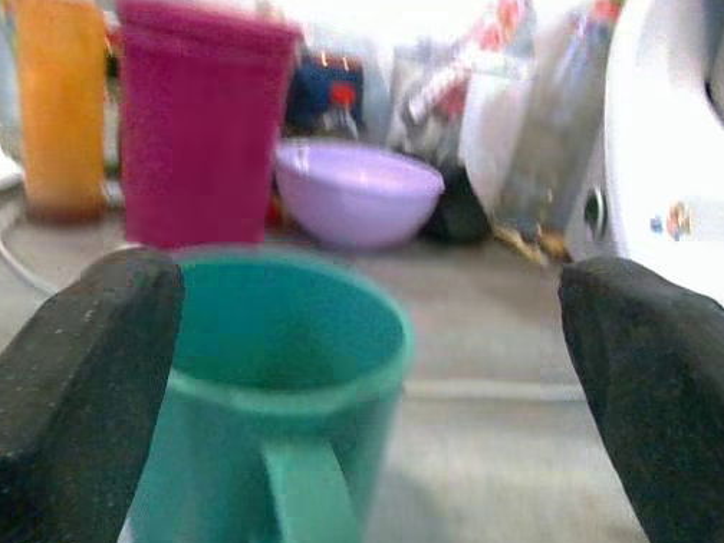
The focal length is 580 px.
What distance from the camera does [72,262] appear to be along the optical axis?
35.3cm

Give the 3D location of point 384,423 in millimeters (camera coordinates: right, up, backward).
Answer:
(6, -41, -159)

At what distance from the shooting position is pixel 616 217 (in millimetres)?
363

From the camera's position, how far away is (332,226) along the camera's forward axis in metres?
0.43

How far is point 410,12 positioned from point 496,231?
24.3 cm

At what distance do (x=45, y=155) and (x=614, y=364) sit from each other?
0.39 meters

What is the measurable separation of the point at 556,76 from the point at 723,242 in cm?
24.5

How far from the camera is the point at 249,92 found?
31.4cm

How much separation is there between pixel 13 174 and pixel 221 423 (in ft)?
1.36

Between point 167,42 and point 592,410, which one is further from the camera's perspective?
point 167,42

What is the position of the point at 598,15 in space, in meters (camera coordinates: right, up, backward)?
(0.213, 0.232, -0.520)

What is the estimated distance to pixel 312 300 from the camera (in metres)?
0.21

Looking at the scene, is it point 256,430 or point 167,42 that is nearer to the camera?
point 256,430

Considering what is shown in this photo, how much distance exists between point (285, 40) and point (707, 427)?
30.1 centimetres

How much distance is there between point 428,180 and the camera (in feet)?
1.56

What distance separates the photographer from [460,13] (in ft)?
1.89

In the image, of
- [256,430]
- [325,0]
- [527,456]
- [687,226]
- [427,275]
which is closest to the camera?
[256,430]

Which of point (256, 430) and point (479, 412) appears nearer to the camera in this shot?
point (256, 430)

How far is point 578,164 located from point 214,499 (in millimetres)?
510

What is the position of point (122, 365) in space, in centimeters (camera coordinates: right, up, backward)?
(-3.0, -1.2, -7.3)

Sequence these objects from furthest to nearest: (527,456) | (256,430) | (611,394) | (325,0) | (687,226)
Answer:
(325,0) → (687,226) → (527,456) → (256,430) → (611,394)

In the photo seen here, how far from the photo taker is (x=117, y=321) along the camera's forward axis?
7.1cm

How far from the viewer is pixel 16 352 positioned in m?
0.07
